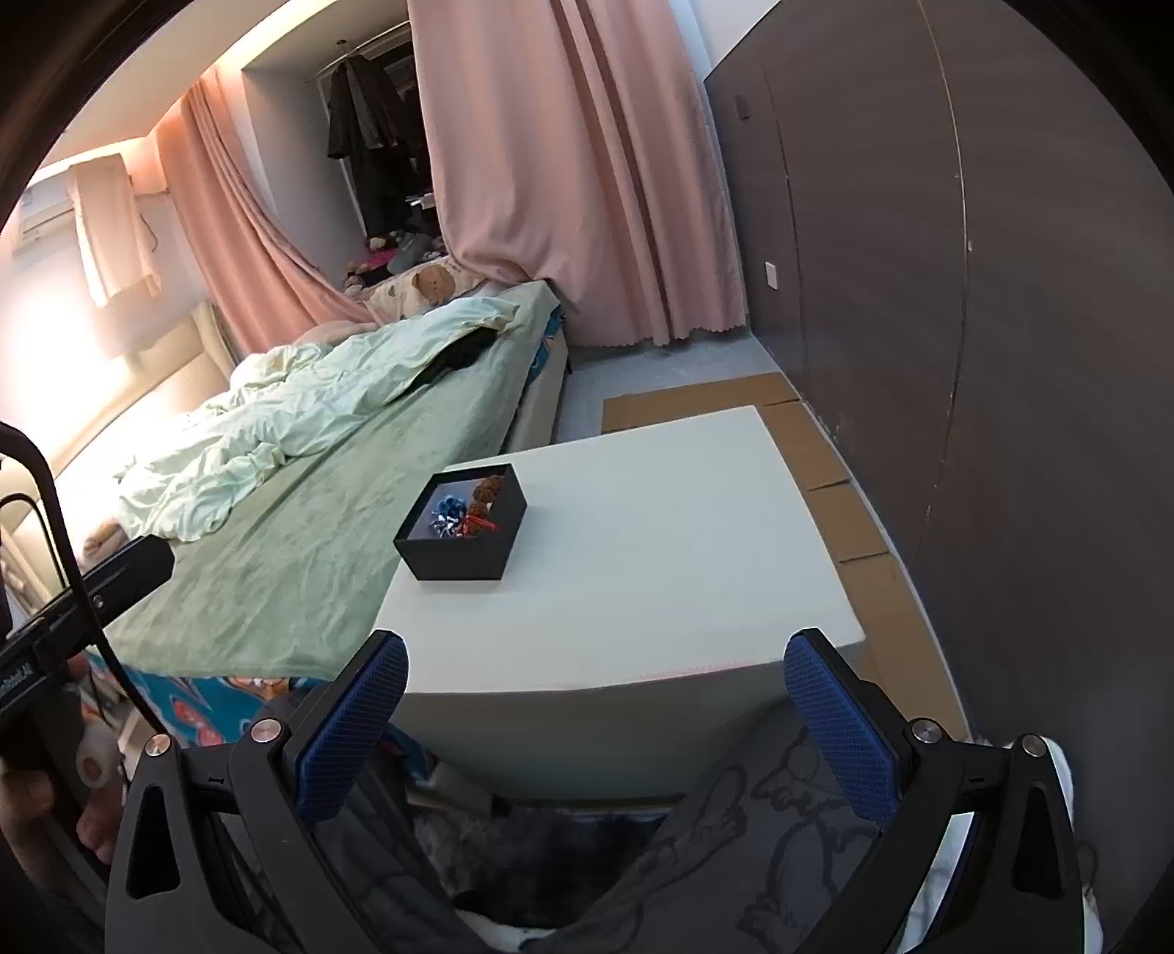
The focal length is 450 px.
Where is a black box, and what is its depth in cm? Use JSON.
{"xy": [434, 558], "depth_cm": 43.5}
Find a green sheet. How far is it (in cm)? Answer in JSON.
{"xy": [283, 591], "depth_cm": 51.5}
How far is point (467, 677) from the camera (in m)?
0.351
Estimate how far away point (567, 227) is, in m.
1.560
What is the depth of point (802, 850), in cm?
18.1
